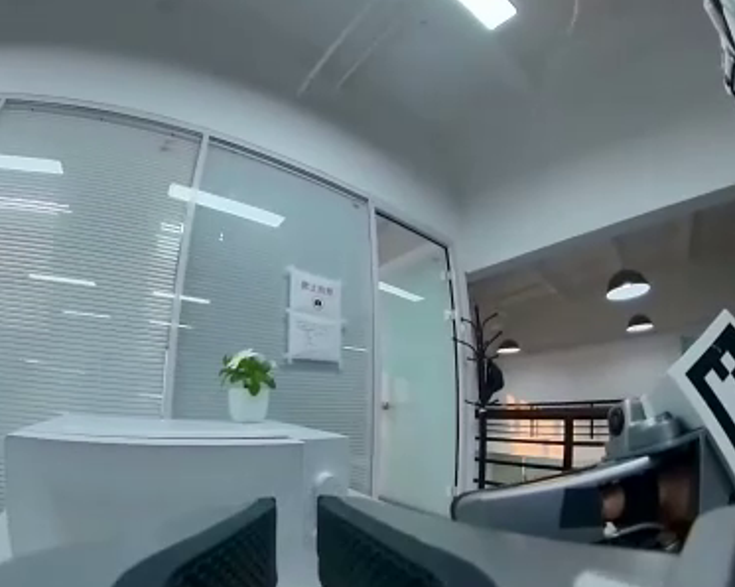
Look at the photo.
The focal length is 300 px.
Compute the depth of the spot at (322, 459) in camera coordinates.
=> Approximately 0.38 m.
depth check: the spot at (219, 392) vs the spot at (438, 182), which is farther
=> The spot at (438, 182).
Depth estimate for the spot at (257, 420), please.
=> Approximately 0.50 m.
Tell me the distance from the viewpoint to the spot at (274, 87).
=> Approximately 1.84 m.
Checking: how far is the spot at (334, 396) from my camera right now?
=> Approximately 1.46 m.
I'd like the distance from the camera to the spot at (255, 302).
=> Approximately 1.31 m.
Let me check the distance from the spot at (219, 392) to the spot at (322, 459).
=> Approximately 0.90 m.
